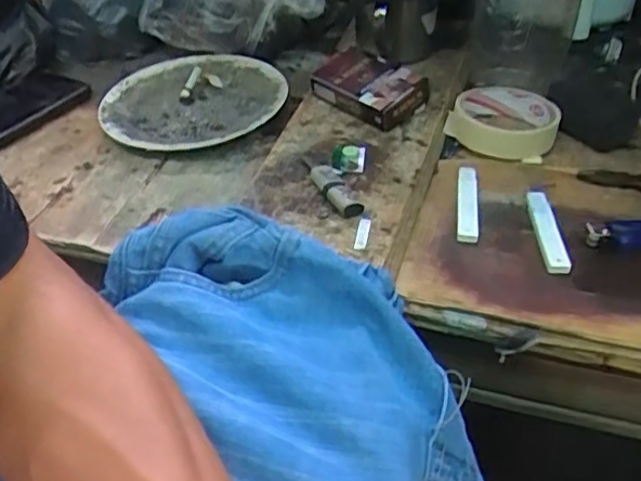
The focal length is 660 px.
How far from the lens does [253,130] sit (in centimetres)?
57.6

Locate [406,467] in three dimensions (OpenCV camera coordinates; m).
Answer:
(0.041, 0.107, 0.310)

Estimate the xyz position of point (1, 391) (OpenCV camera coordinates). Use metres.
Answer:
(-0.138, 0.065, 0.284)

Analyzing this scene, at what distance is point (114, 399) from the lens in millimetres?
275

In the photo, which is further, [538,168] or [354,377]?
[538,168]

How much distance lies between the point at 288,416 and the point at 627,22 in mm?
668

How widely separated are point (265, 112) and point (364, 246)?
0.194 m

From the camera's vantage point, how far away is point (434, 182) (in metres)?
0.538

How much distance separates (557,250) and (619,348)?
0.079 m

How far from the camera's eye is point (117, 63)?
69.7 centimetres

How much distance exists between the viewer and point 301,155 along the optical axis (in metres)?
0.529

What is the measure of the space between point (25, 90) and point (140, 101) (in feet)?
0.466

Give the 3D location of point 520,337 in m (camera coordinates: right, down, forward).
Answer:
(0.125, 0.061, 0.410)

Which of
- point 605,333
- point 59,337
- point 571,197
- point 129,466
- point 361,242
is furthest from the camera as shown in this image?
point 571,197

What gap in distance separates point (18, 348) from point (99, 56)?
488 mm

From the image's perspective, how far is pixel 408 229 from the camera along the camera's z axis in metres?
0.476

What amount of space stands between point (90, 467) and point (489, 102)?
0.464 meters

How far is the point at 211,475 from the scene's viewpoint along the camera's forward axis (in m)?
0.272

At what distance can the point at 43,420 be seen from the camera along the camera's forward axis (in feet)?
0.878

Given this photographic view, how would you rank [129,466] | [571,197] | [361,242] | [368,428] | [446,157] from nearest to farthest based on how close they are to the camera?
[129,466] → [368,428] → [361,242] → [571,197] → [446,157]

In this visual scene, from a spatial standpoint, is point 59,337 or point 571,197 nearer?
point 59,337

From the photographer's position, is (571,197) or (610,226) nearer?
(610,226)

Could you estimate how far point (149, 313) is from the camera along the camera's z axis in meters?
0.383
